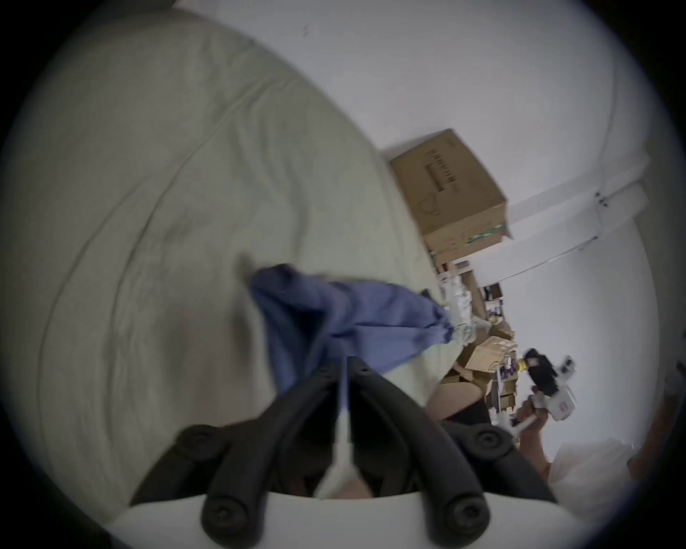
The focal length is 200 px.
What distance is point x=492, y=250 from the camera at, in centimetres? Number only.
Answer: 251.0
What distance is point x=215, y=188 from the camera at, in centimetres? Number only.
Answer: 14.4
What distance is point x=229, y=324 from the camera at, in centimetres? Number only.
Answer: 12.1
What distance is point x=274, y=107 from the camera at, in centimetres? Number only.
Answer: 27.7
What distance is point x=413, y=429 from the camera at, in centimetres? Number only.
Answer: 5.0
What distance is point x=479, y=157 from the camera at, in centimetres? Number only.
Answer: 114.5
